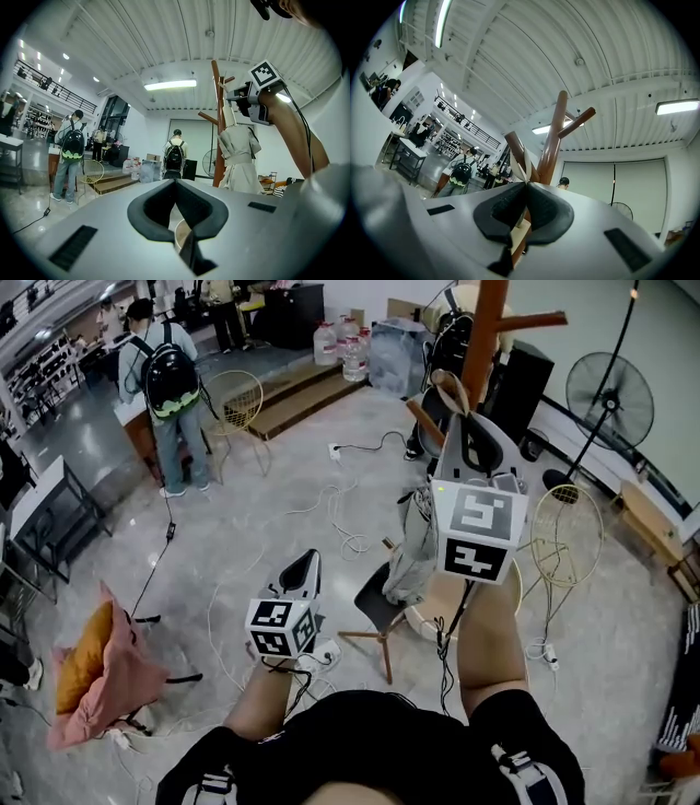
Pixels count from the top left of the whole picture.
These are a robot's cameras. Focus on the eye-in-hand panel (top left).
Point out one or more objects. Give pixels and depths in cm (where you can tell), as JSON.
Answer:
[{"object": "grey dress", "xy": [238, 156]}, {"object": "rack", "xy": [220, 110], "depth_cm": 33.2}]

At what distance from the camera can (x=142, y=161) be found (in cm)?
301.5

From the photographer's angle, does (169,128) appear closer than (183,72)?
No

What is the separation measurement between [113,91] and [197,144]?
151.45 inches

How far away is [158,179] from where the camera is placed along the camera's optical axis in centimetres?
308.1

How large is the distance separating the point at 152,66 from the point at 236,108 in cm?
334.3

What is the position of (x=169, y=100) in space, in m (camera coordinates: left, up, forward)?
(0.219, 1.565, 3.169)

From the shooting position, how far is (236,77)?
4.967ft

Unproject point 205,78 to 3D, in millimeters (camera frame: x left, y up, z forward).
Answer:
(-809, 1638, 1851)

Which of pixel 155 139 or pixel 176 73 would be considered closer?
pixel 176 73

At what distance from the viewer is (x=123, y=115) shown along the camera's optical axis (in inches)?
160.43

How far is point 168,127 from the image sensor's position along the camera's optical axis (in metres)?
3.815

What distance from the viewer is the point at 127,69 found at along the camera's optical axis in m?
1.687

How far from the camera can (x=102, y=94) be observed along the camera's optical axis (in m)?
3.556

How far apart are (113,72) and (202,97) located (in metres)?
2.984

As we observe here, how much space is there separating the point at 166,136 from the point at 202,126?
170.6 centimetres

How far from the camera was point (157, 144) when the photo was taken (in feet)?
12.354

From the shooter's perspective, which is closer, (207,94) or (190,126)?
(207,94)
